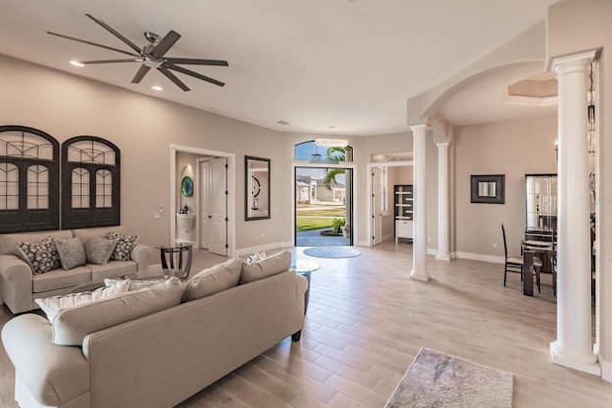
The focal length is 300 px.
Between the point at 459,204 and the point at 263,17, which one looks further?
the point at 459,204

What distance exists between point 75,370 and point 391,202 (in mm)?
9372

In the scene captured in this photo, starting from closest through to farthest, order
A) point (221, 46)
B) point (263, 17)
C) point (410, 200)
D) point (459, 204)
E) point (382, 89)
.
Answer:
point (263, 17)
point (221, 46)
point (382, 89)
point (459, 204)
point (410, 200)

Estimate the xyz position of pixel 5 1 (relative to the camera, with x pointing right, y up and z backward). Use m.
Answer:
(-2.72, 1.83, -2.68)

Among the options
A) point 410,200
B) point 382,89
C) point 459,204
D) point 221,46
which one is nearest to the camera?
point 221,46

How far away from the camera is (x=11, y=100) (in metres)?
3.84

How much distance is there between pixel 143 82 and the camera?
4657mm

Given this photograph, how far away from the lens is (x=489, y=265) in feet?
20.3

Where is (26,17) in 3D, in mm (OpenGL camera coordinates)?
(-2771, 1846, -2932)

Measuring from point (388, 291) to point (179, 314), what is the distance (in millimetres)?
3360

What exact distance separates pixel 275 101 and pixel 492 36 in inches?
136

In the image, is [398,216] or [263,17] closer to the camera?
[263,17]

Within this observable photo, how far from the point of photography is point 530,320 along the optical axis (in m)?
3.50

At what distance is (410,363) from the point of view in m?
2.59

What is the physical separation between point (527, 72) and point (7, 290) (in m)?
7.06

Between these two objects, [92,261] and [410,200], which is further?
[410,200]

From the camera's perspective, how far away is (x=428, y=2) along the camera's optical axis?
8.62 feet

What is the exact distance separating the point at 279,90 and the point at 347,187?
4779mm

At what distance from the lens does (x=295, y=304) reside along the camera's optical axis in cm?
289

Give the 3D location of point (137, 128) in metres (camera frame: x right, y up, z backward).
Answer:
(-2.92, 1.31, -5.16)

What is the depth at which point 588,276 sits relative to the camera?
8.25 ft

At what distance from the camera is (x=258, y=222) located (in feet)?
24.9

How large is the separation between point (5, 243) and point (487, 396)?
17.6 feet
